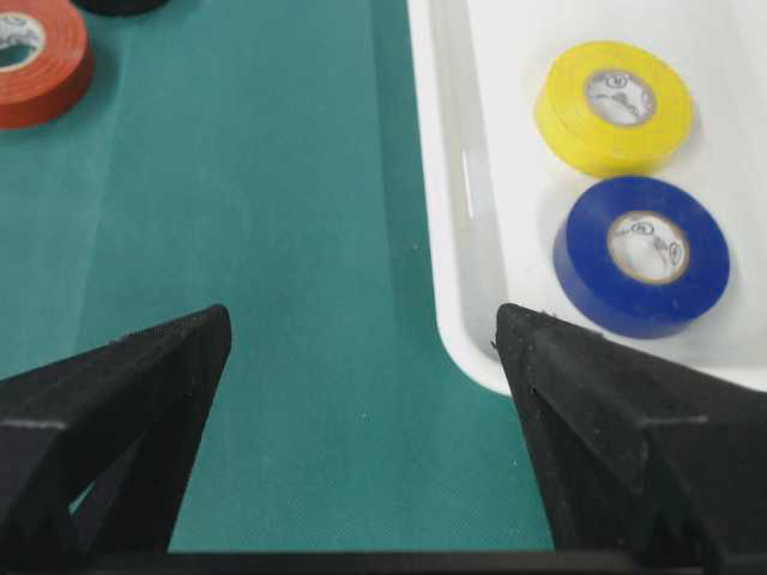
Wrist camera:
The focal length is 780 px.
the yellow tape aperture needed: 7.0 centimetres
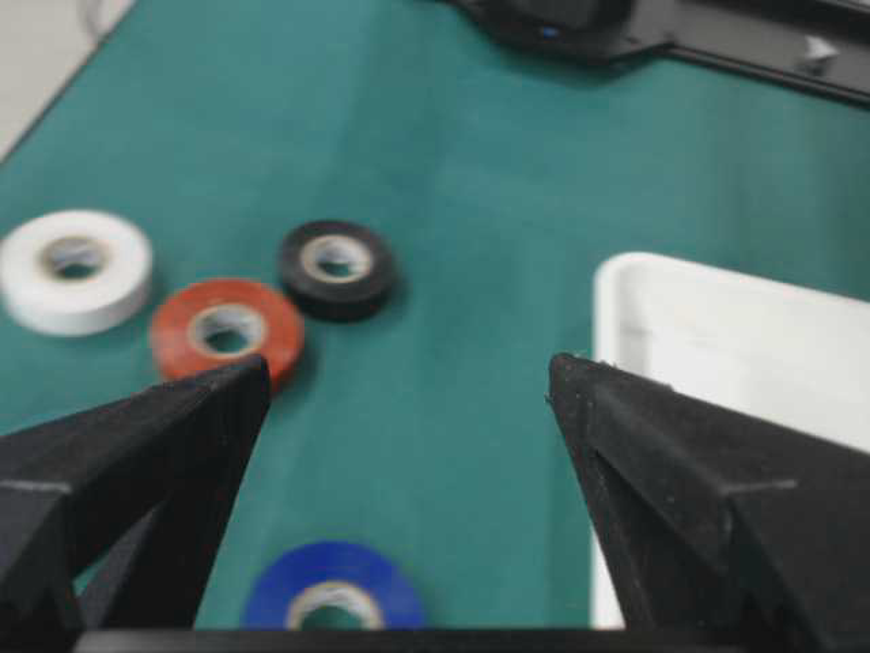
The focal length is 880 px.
the black tape aperture needed: 6.3 centimetres
